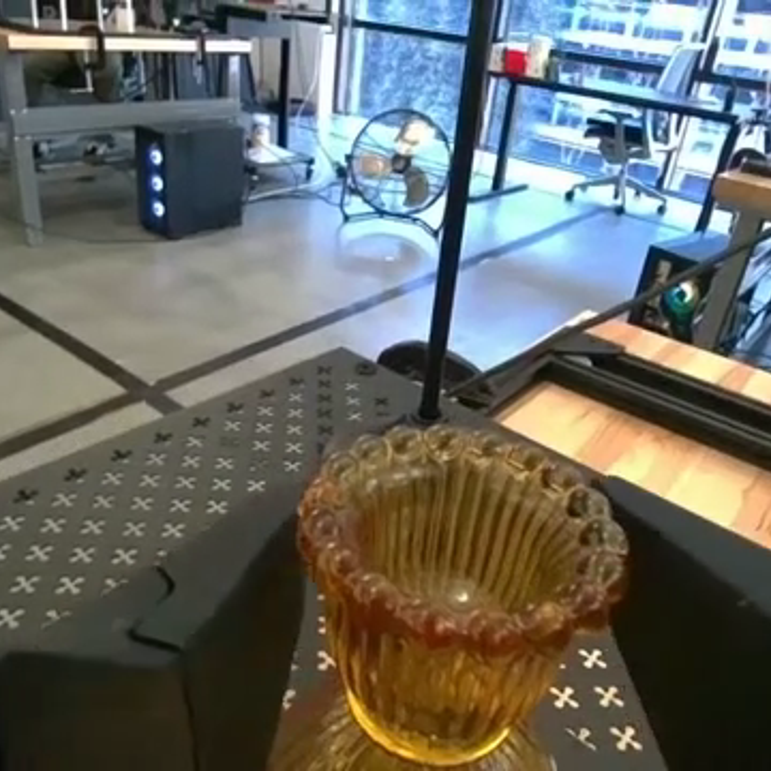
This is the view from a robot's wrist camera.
[request] How far does the arm still need to advance before the fingertips are even with the tall thin black holder at column 463, row 142?
[reply] Around 105 mm.
[request] Up or down relative to the camera picture to get the arm pointing at the tall thin black holder at column 463, row 142?
[reply] Up.
[request] Could you tell me how far to the left or right the tall thin black holder at column 463, row 142 is from the fingers?
[reply] Right by 10 mm.
